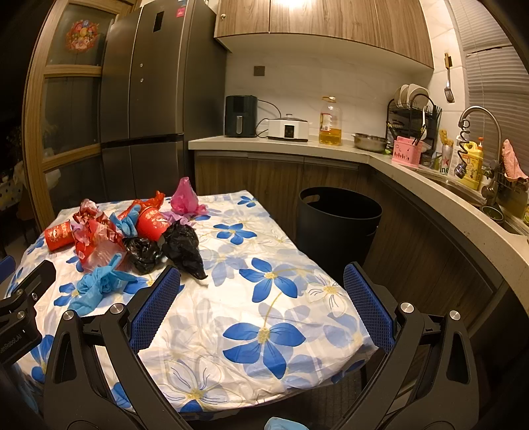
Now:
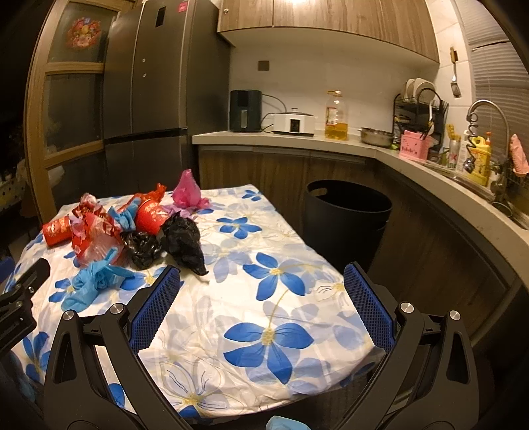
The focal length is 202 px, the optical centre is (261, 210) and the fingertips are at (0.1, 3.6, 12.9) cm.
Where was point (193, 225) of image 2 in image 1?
[192, 232]
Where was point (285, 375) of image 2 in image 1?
[279, 370]
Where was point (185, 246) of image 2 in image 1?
[185, 252]
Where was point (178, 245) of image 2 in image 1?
[179, 251]
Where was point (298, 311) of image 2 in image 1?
[291, 312]
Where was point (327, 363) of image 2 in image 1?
[318, 360]
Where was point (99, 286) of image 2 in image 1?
[103, 291]
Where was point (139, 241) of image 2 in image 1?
[141, 248]
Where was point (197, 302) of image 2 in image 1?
[198, 304]
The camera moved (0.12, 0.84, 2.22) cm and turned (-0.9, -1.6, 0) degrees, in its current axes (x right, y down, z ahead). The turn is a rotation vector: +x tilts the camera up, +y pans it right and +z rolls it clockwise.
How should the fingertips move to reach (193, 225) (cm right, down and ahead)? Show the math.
Match in image 1: (192, 232)
Lens distortion: small
Without the rotation = (192, 232) rotated by (0.9, 1.6, 0) degrees = (198, 229)
Shift in x = 198 − 193 = 5 px, too small to triangulate
Depth ≈ 30.8 cm
Right of the camera ≈ -10.9 cm
Down from the camera ≈ 2.4 cm
Offset = (right, down, depth) − fingertips = (-10.9, 2.4, 30.8) − (0.1, 3.6, 12.9) = (-11.0, -1.2, 17.9) cm
Between the fingers? no
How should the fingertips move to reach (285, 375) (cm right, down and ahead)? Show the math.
Match in image 1: (279, 370)
Lens distortion: significant, but it mostly cancels in the depth
Without the rotation = (279, 370) rotated by (0.9, 1.6, 0) degrees = (284, 365)
Shift in y = 365 − 375 = -10 px
Pixels from centre = 365 − 210 = 155 px
Depth = (focal length × move down − pixels from centre × move ahead) ÷ shift = (202 × 0.84 − 155 × 2.22) ÷ (-10) = (169.68 − 344.1) ÷ (-10) = -174.42 ÷ (-10) = 17.4 cm
Right of the camera ≈ 2.7 cm
Down from the camera ≈ 19.0 cm
Offset = (right, down, depth) − fingertips = (2.7, 19.0, 17.4) − (0.1, 3.6, 12.9) = (2.6, 15.4, 4.5) cm
Between the fingers? no
